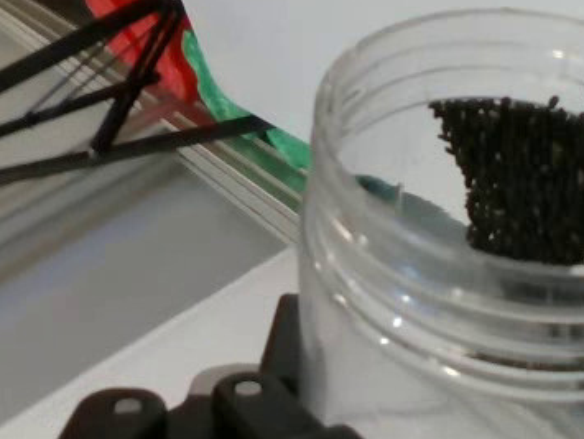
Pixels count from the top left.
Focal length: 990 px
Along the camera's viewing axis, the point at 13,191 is 1108 millimetres out.
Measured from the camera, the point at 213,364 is 878 millimetres away.
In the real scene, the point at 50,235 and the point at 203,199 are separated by 175 millimetres, point to point.
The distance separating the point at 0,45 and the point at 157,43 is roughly 929 millimetres.
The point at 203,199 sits 1105 millimetres from the camera.
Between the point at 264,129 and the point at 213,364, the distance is 212 millimetres.
